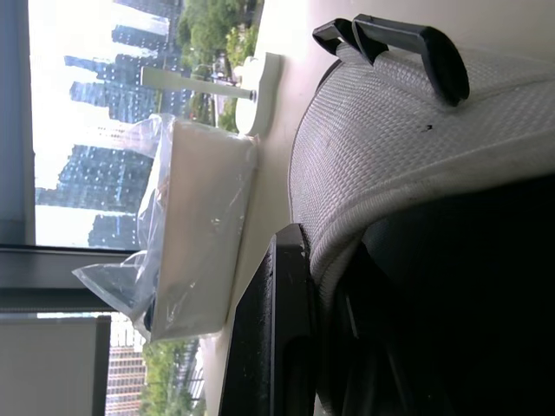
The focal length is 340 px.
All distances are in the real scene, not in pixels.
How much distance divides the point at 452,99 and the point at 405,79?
1.4 centimetres

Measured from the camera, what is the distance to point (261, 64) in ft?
1.32

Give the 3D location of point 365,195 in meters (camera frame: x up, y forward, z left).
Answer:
(0.002, 0.059, -0.015)

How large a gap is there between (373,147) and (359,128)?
0.01 metres

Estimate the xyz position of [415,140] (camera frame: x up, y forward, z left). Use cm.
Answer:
(1.2, 6.2, -2.5)

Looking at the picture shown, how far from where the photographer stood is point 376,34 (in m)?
0.08

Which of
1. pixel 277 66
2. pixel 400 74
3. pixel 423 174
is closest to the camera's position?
pixel 423 174

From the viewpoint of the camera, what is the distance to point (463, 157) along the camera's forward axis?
2.14 inches

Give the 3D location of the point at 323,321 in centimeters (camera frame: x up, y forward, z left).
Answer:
(-2.2, 6.5, -0.8)

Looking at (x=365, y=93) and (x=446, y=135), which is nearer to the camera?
(x=446, y=135)

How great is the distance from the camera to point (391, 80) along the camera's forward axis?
80 mm

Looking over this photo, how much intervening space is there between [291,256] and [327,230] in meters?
0.01

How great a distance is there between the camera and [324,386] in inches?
2.54

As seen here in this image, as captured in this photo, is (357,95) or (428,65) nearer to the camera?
(428,65)

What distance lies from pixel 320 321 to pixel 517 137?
4.5 centimetres

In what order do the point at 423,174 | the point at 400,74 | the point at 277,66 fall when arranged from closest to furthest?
1. the point at 423,174
2. the point at 400,74
3. the point at 277,66

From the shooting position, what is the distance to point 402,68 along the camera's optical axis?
0.248 ft

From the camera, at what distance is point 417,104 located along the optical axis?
0.229 ft

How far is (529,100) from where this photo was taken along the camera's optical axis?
5.8 centimetres

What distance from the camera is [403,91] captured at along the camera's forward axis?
0.08 meters

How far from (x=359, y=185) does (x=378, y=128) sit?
0.02 meters

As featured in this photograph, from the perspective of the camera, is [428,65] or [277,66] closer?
[428,65]
